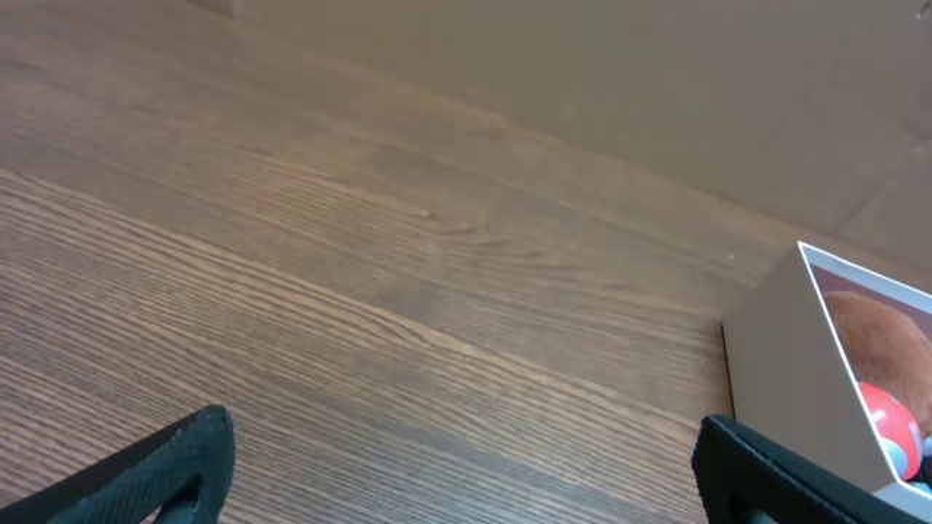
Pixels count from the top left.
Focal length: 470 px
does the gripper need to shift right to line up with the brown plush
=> Yes
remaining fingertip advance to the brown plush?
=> Estimated 164 mm.
